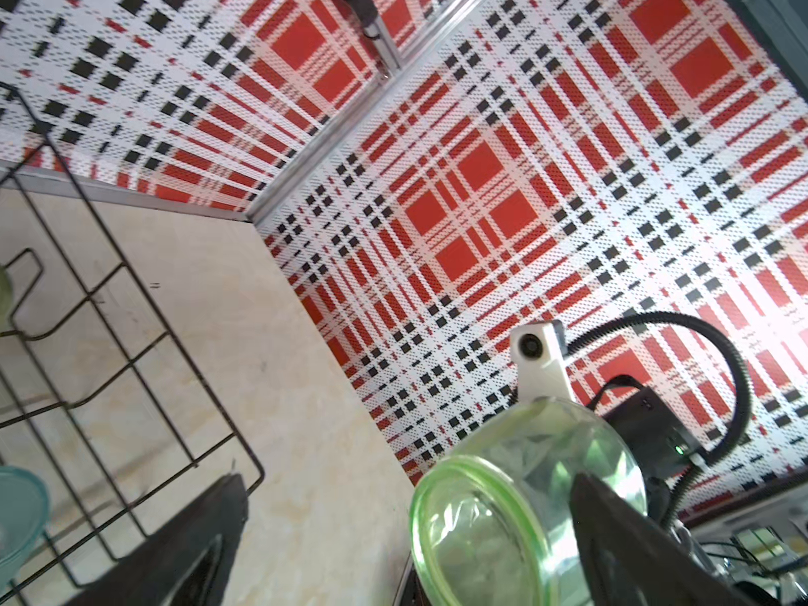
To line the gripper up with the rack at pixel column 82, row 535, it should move 279 mm left and 214 mm down.
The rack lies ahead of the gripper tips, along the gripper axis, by 120 mm.
